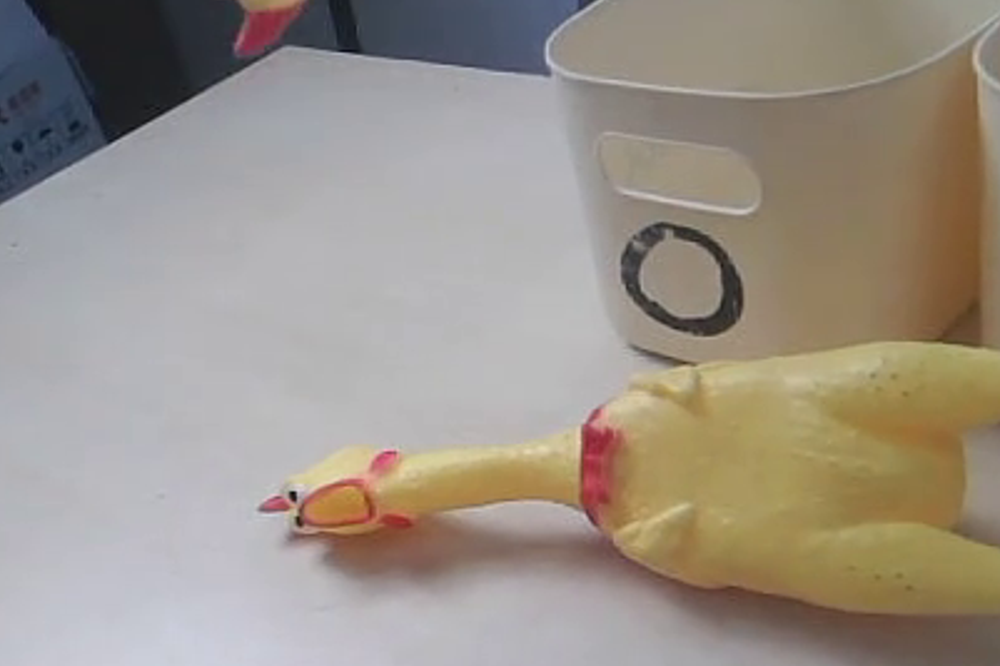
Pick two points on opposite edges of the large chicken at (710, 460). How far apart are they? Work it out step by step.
True size ~ 8.2 cm
Edges: (710, 365), (710, 587)
Apparent size = 587 - 365 = 222 px
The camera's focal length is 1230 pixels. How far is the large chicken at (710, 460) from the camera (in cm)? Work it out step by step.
Distance = focal length * true size / apparent size = 1230 * 8.2 / 222 = 45.4 cm
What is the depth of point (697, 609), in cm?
46.3
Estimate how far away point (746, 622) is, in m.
0.452
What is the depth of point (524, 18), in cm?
135.9
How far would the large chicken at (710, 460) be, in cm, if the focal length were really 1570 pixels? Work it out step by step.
Distance = focal length * true size / apparent size = 1570 * 8.2 / 222 = 58.0 cm
